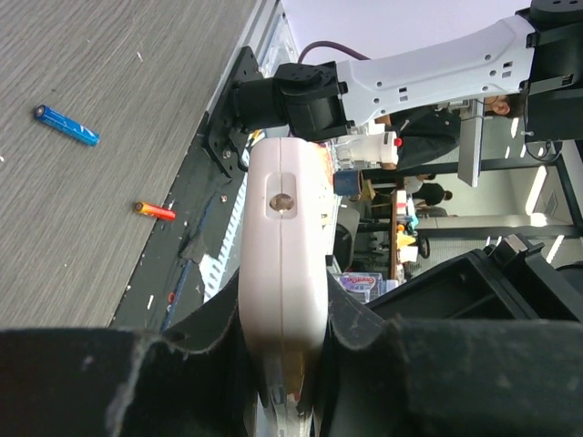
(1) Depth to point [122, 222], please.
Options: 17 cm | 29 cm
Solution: 29 cm
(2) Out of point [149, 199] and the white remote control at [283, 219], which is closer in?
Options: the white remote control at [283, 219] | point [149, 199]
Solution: the white remote control at [283, 219]
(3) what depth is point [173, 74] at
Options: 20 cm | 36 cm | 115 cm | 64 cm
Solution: 36 cm
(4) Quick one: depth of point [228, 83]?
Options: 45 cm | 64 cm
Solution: 45 cm
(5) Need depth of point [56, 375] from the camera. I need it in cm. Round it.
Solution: 3 cm
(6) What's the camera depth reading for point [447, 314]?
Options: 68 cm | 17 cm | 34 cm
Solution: 17 cm
